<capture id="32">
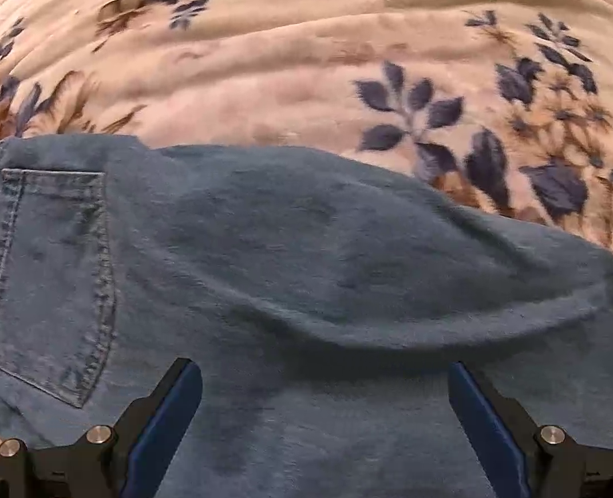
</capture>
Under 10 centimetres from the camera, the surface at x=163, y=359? no
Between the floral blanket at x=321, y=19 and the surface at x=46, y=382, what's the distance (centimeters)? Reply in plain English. It comes to 28.8 centimetres.
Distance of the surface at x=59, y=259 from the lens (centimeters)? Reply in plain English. Around 16.5 centimetres.
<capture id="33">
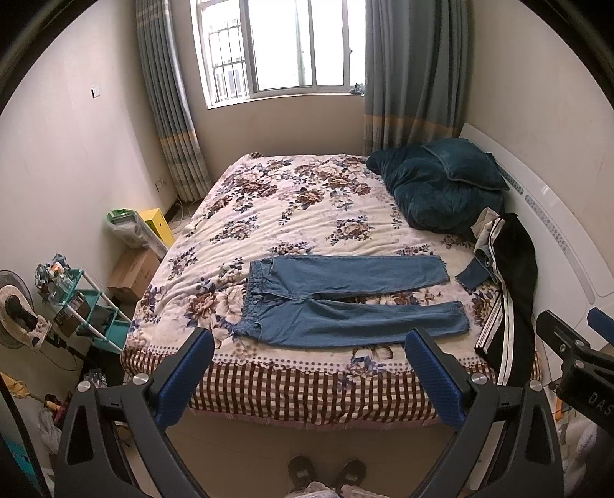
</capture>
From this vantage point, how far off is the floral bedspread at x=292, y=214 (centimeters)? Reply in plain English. Roughly 120.1 centimetres from the viewpoint.
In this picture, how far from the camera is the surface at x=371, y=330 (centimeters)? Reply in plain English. 74.1 centimetres or so.
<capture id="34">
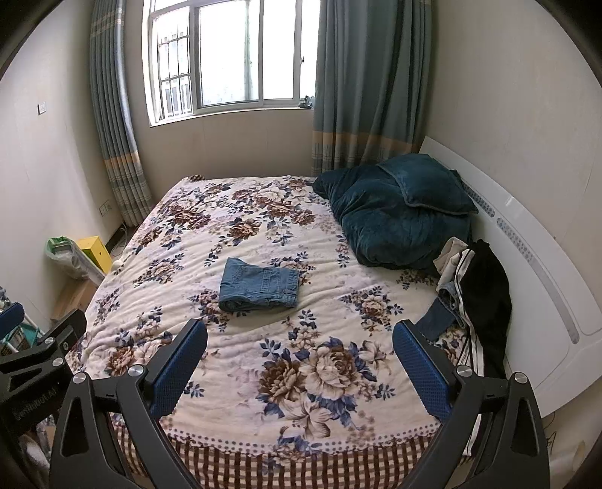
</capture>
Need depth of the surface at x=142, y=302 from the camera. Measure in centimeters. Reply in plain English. About 76.5 centimetres from the camera.
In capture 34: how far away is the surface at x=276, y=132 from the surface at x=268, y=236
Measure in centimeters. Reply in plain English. The distance is about 95.6 centimetres.
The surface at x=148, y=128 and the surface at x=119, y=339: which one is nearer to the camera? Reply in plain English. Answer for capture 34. Pretty sure it's the surface at x=119, y=339.
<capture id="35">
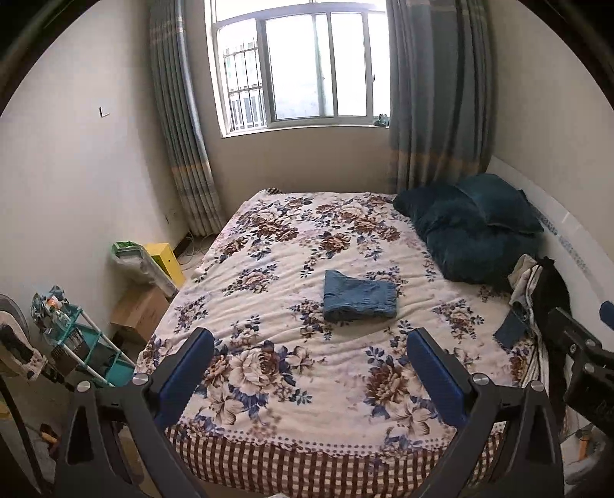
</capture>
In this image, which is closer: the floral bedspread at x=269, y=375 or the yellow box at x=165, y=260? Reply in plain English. The floral bedspread.
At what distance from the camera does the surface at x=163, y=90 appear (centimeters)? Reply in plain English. Estimated at 125.5 centimetres.
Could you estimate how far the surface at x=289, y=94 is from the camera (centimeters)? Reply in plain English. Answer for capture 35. Estimated at 154.5 centimetres.
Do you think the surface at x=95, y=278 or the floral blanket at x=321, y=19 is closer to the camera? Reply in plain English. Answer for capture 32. The surface at x=95, y=278 is in front.
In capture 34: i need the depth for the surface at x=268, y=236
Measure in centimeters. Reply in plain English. Estimated at 108.8 centimetres.
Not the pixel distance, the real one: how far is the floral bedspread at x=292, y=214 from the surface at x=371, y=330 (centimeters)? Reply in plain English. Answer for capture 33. About 72.2 centimetres, straight-line.
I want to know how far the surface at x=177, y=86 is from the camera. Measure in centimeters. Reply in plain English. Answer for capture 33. The surface at x=177, y=86 sits about 135.1 centimetres away.
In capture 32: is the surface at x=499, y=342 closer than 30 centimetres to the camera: yes
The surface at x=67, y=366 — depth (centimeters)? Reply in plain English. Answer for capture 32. About 15.3 centimetres from the camera.
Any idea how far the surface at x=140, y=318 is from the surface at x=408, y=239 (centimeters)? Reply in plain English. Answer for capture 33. Approximately 131.1 centimetres.
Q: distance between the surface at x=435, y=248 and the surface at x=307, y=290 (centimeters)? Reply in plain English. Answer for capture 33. That's roughly 64.6 centimetres.
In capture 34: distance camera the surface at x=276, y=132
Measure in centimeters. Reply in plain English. That's 154.8 centimetres.
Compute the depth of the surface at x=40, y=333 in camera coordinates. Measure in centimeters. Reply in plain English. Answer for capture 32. Looks like 16.0 centimetres.
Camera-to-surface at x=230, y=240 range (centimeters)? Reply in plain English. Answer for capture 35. 132.8 centimetres, roughly.
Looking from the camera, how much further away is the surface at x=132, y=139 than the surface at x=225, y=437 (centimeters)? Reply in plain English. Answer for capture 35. by 76.8 centimetres
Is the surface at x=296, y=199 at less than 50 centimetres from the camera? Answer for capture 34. no
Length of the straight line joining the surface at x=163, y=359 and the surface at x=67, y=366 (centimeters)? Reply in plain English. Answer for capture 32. It comes to 6.8 centimetres.
